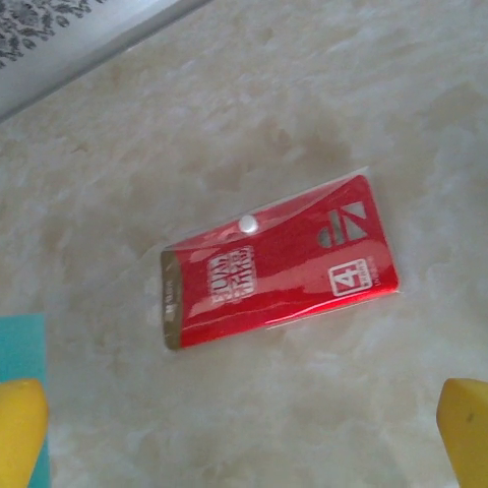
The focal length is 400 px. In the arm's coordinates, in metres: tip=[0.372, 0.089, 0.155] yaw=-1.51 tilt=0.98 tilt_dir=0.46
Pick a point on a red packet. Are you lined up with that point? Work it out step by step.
Red packet: at (277, 266)
Spot straight below the gripper: (378, 413)
Gap right in the image ≈ -0.050 m
Gap up in the image ≈ 0.088 m
Image right, in the arm's axes = (cos(yaw), sin(yaw)) = (cos(-1.51), sin(-1.51)) = (0.061, -0.998)
Image up, in the arm's axes = (-sin(yaw), cos(yaw)) = (0.998, 0.061)
Move = gap right × image right + gap up × image up = -0.050 × (0.061, -0.998) + 0.088 × (0.998, 0.061) = (0.085, 0.055) m
Goal = tip + move = (0.372, 0.089) + (0.085, 0.055) = (0.457, 0.144) m
Distance to move = √(0.085² + 0.055²) = 0.101 m
Lined up (within 0.02 m)? 0.101 ≥ 0.02, so no
